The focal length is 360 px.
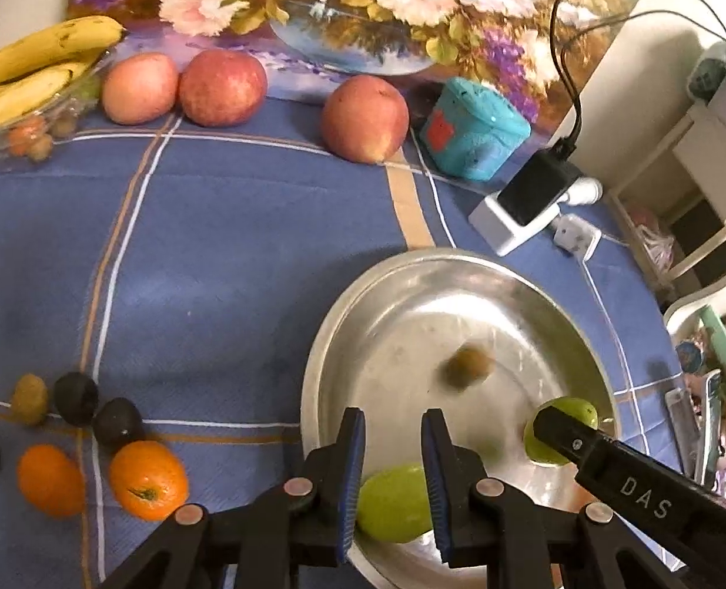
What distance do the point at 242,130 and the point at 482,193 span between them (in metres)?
0.24

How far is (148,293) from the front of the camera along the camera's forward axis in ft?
0.59

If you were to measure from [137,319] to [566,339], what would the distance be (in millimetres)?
290

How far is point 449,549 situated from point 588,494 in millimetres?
212

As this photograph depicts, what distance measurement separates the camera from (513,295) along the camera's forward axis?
0.25 metres

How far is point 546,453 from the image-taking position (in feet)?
0.56

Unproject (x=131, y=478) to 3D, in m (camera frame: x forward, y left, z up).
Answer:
(0.110, 0.096, -0.071)

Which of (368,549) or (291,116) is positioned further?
(291,116)

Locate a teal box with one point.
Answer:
(471, 131)

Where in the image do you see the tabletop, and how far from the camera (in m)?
(217,263), 0.204 m

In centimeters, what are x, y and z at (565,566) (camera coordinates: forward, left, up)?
(5.3, -4.4, -6.0)

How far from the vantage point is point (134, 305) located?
0.567 ft

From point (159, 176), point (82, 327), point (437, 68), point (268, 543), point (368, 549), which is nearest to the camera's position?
point (268, 543)

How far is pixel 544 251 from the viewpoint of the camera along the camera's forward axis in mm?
337

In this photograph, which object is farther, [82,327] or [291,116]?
[291,116]

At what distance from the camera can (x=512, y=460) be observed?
0.20 meters

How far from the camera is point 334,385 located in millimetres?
175

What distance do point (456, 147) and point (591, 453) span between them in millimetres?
292

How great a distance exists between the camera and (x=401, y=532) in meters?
0.13
